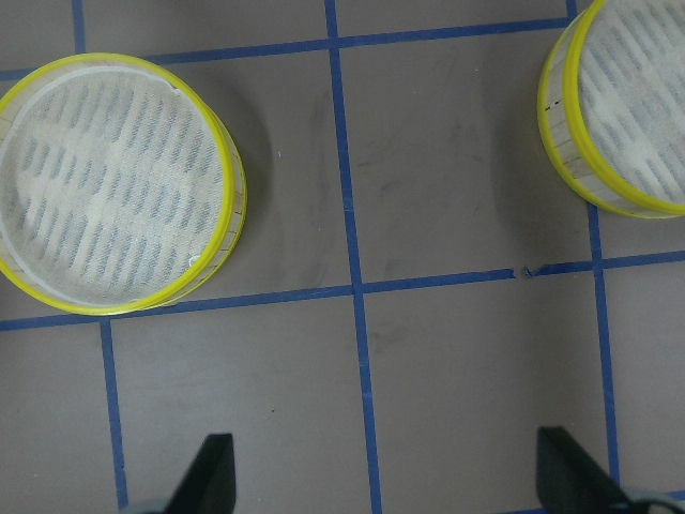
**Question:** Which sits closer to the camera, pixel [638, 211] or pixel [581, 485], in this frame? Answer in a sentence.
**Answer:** Pixel [581, 485] is nearer the lens.

